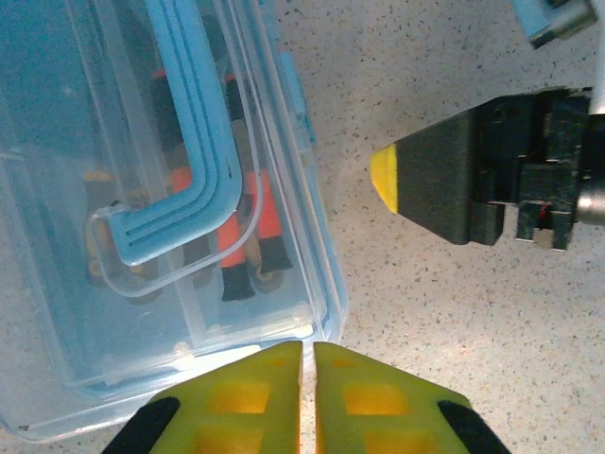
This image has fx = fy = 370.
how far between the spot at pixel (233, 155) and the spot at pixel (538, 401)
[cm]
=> about 29.0 centimetres
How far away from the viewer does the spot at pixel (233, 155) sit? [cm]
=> about 13.9 centimetres
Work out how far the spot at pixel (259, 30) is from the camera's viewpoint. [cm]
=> about 17.6 centimetres
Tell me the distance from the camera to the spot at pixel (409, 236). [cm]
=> about 26.5 centimetres
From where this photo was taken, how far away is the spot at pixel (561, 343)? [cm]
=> about 27.2 centimetres
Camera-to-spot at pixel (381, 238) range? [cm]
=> about 26.5 centimetres
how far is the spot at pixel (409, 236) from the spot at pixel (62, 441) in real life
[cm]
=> about 29.2 centimetres
